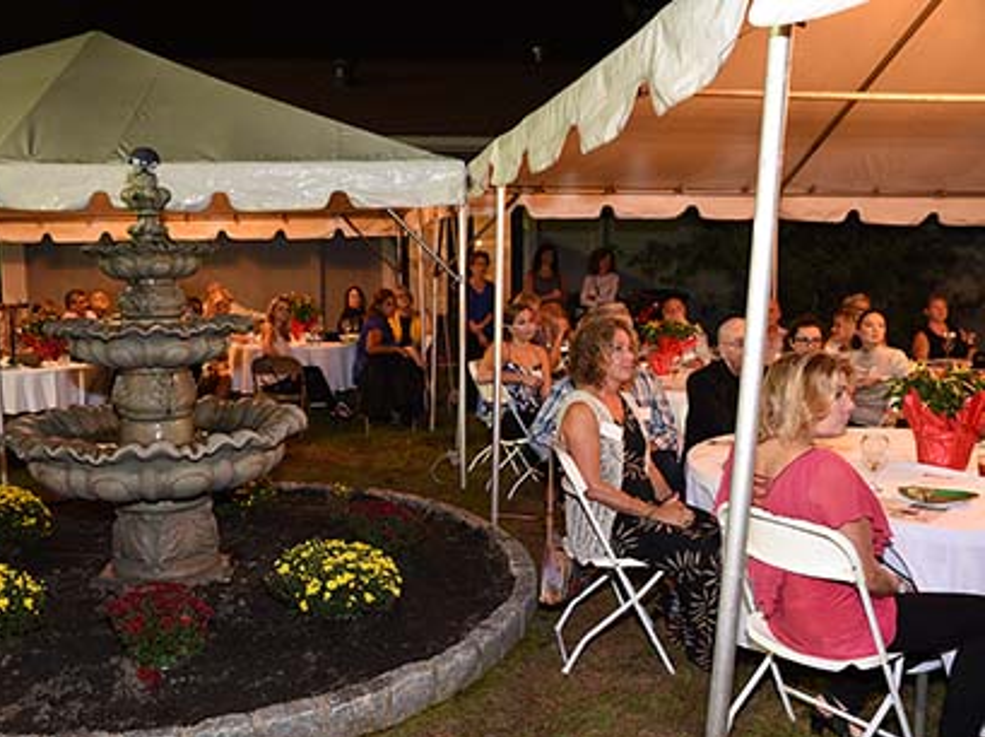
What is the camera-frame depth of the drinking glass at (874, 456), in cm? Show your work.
Edge pixels: (879, 432), (874, 488)
True size across the line of sight ≈ 25.1 cm
Size in pixels = sqrt((879 - 874)^2 + (488 - 432)^2) = 56 px
Focal length ≈ 980 px
Distance from the camera = focal length * true size / size in pixels = 980 * 25.1 / 56 = 439.2 cm
